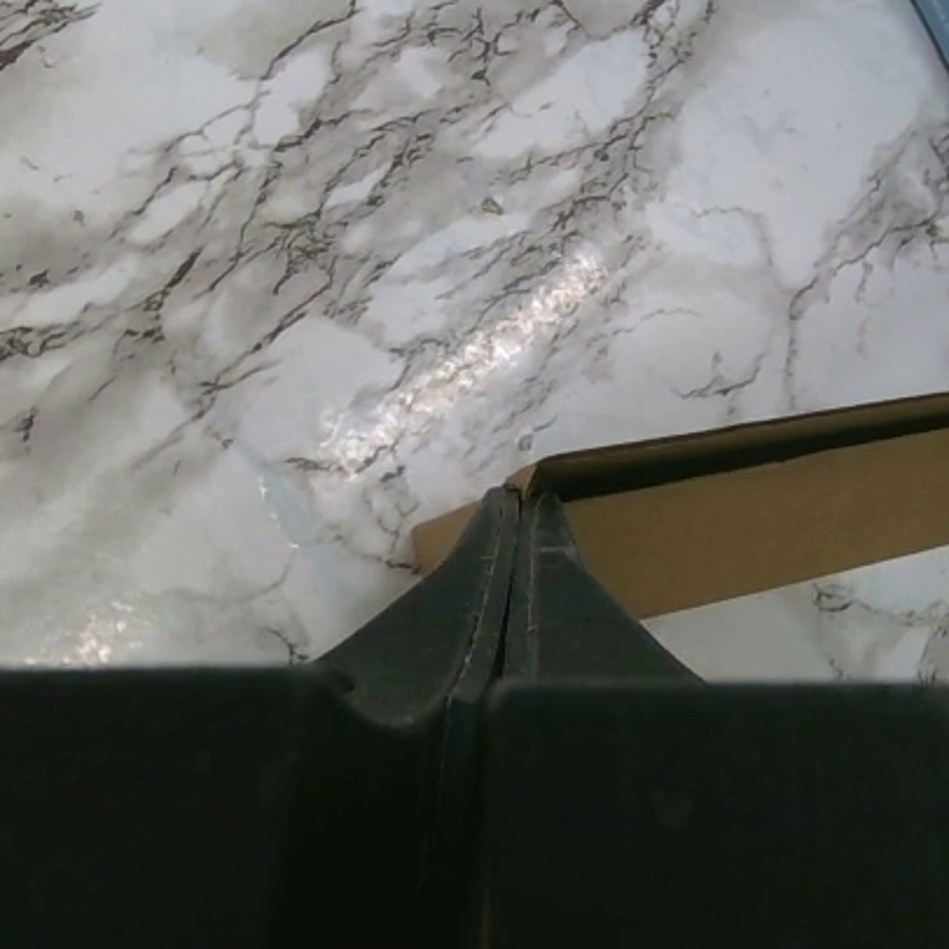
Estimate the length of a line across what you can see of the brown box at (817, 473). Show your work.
Physical size ~ 3.1 cm
Edges: (808, 414), (833, 571)
Size in the image = sqrt((833 - 808)**2 + (571 - 414)**2) = 159 px
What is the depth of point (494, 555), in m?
0.113
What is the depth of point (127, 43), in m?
0.242
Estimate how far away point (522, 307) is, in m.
0.259
